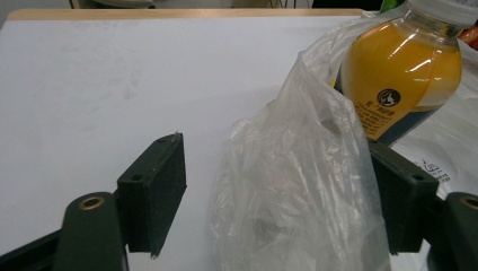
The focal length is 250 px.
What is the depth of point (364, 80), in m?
0.131
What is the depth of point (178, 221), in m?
0.178
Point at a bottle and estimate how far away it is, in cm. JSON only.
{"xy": [399, 77], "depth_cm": 11.8}
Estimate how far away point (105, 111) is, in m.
0.237
